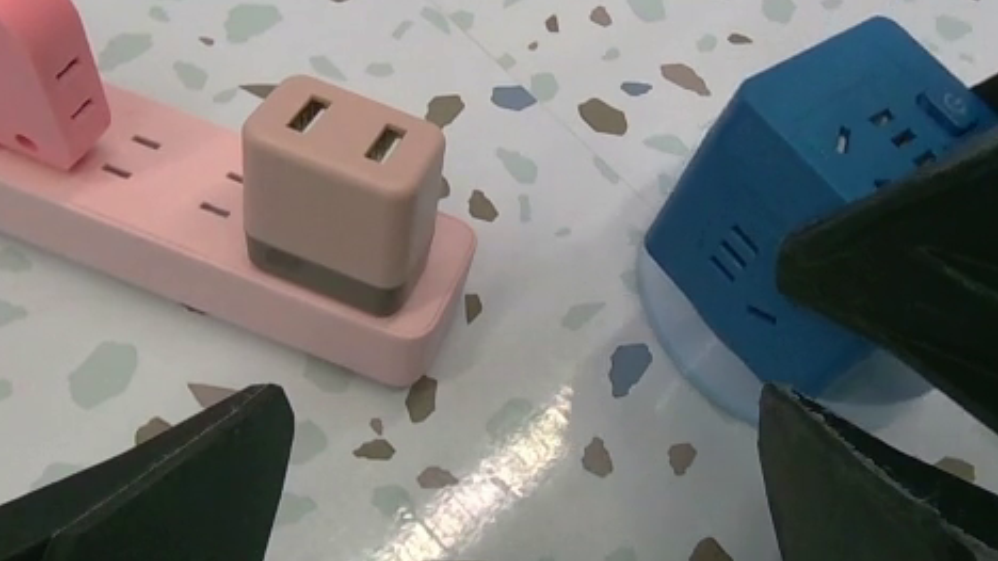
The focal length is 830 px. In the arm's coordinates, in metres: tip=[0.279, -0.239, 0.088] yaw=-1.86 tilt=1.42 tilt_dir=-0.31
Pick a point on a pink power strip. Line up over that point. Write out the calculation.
Pink power strip: pixel (3, 131)
Spot straight below the gripper: (488, 529)
Gap right in the picture ≈ -0.125 m
Gap up in the picture ≈ 0.076 m
Picture right, in the arm's axes = (cos(yaw), sin(yaw)) = (cos(-1.86), sin(-1.86)) = (-0.285, -0.958)
Picture up, in the arm's axes = (-sin(yaw), cos(yaw)) = (0.958, -0.285)
Move = gap right × picture right + gap up × picture up = -0.125 × (-0.285, -0.958) + 0.076 × (0.958, -0.285) = (0.108, 0.098) m
Goal = tip + move = (0.279, -0.239) + (0.108, 0.098) = (0.387, -0.141) m
Length of the move = √(0.108² + 0.098²) = 0.146 m
Lined up before the move (within 0.02 m)? 0.146 ≥ 0.02, so no
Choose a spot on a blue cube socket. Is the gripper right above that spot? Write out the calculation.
Blue cube socket: pixel (836, 122)
Spot straight below the gripper: (488, 529)
Gap right in the picture ≈ 0.065 m
Gap up in the picture ≈ 0.062 m
Picture right, in the arm's axes = (cos(yaw), sin(yaw)) = (cos(-1.86), sin(-1.86)) = (-0.285, -0.958)
Picture up, in the arm's axes = (-sin(yaw), cos(yaw)) = (0.958, -0.285)
Move = gap right × picture right + gap up × picture up = 0.065 × (-0.285, -0.958) + 0.062 × (0.958, -0.285) = (0.041, -0.080) m
Goal = tip + move = (0.279, -0.239) + (0.041, -0.080) = (0.320, -0.319) m
Length of the move = √(0.041² + (-0.080)²) = 0.090 m
Lined up (within 0.02 m)? 0.090 ≥ 0.02, so no
